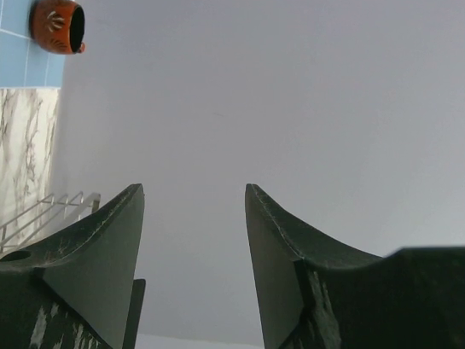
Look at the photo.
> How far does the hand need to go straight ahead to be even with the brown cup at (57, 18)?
35.5 cm
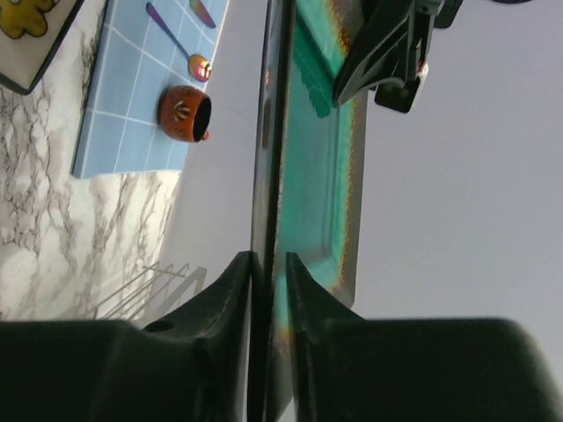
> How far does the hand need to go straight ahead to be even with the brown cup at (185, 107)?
34.3 cm
